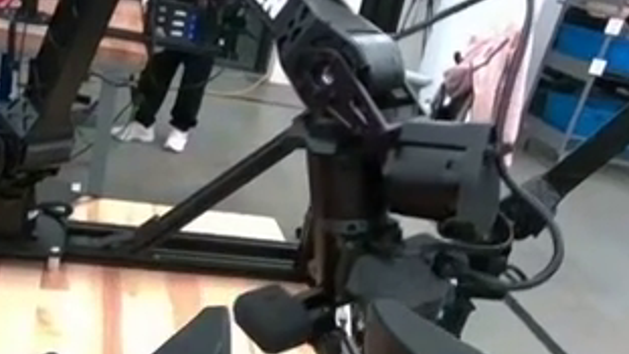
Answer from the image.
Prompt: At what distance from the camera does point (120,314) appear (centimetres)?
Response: Approx. 66 cm

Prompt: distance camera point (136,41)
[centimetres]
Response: Approx. 200 cm

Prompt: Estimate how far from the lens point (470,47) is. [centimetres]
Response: Approx. 259 cm

